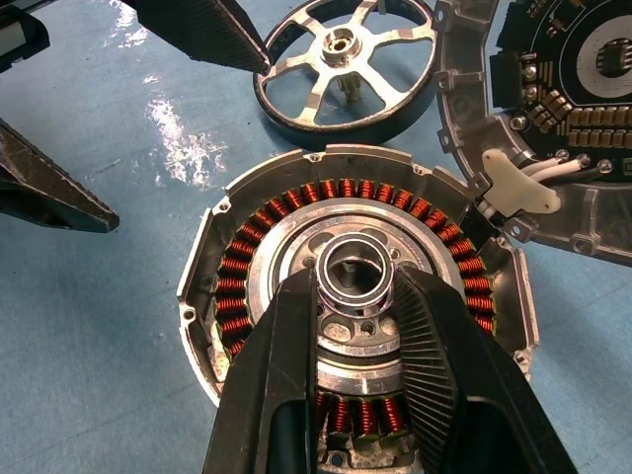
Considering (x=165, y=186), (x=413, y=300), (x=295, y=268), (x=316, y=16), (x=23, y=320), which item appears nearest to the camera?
(x=413, y=300)

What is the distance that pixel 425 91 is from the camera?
6.14 inches

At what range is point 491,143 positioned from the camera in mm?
111

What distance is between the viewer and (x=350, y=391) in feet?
0.308

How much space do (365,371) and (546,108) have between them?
80 mm

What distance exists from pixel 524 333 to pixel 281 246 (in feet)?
0.224

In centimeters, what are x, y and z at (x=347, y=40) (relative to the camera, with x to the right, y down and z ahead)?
(1.5, -8.4, 16.8)

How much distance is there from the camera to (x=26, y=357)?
125 millimetres

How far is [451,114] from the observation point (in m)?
0.118

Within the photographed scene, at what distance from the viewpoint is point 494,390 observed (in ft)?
0.200

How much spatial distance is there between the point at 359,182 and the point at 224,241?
0.049 m

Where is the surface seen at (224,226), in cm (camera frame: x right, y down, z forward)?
(-2.6, -0.3, 11.8)

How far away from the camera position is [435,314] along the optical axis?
0.077m

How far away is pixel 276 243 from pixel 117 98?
0.134m

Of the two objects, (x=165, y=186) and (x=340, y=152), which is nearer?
(x=340, y=152)

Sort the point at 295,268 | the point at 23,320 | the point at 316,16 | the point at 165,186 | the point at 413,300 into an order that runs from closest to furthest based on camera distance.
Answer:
the point at 413,300 → the point at 295,268 → the point at 23,320 → the point at 165,186 → the point at 316,16

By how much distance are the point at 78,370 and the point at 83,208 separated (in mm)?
68

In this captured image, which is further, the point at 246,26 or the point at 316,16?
the point at 316,16

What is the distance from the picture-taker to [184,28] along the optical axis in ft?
0.431

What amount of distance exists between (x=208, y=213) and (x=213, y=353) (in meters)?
0.039

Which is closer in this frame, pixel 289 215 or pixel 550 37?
pixel 550 37

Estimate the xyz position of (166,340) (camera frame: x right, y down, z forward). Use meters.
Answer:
(-0.048, 0.034, 0.129)

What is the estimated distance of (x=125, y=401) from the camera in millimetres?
119
